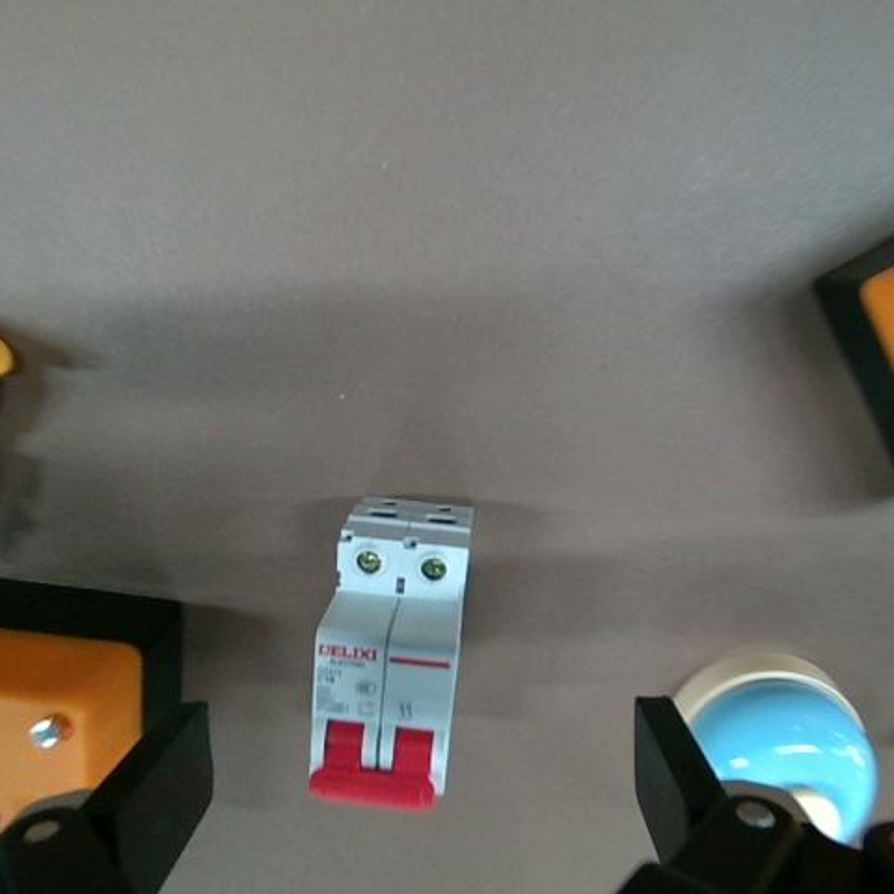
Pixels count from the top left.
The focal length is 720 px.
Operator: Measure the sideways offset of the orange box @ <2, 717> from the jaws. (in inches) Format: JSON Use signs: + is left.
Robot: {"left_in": 4.4}
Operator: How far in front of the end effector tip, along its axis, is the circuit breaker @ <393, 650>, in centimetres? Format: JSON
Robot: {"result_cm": 1.5}
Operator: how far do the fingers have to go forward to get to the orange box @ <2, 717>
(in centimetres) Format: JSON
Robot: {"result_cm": 2.3}
